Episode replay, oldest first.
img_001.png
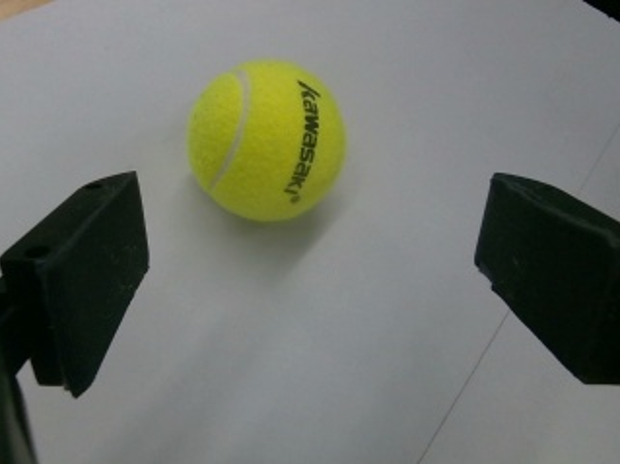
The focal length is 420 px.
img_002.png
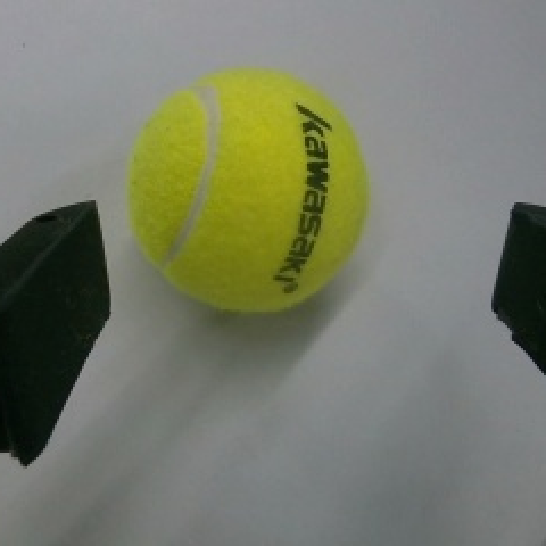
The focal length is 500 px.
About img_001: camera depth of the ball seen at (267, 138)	6 inches
